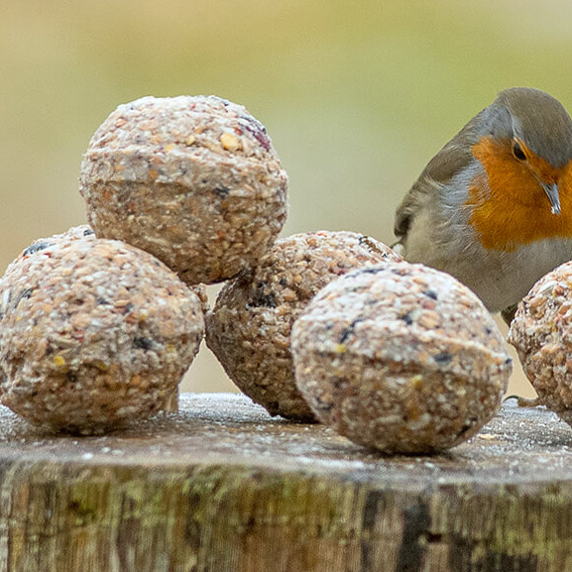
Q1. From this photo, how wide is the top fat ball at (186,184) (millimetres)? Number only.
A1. 55

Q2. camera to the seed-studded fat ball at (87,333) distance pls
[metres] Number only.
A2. 0.475

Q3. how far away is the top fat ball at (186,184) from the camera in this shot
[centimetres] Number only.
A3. 49.9

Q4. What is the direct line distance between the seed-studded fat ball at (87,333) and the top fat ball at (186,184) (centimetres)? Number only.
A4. 5.0

